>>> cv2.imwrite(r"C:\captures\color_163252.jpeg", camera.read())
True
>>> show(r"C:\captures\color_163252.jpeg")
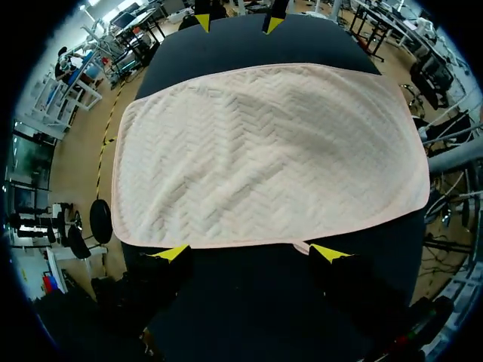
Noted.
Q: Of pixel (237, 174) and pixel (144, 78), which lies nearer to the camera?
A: pixel (237, 174)
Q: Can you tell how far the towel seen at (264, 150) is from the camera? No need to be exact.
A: approximately 24 centimeters
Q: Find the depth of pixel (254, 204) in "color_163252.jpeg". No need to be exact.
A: approximately 23 centimeters
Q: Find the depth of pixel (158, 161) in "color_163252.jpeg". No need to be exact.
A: approximately 25 centimeters
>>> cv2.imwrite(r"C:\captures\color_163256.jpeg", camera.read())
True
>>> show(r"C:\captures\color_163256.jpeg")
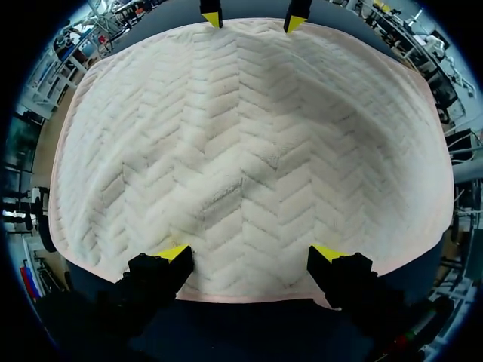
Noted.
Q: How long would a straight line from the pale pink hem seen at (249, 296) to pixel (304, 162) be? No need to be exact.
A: approximately 11 centimeters
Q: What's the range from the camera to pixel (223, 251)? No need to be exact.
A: approximately 10 centimeters
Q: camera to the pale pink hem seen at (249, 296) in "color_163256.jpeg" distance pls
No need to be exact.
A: approximately 10 centimeters
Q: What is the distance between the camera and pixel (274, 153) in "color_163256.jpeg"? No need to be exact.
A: approximately 11 centimeters
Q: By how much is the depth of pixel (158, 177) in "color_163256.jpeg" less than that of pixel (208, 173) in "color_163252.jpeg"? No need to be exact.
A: 13 centimeters
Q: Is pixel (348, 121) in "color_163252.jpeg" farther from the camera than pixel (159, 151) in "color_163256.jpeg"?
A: yes
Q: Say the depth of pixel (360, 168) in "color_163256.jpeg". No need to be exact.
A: approximately 11 centimeters
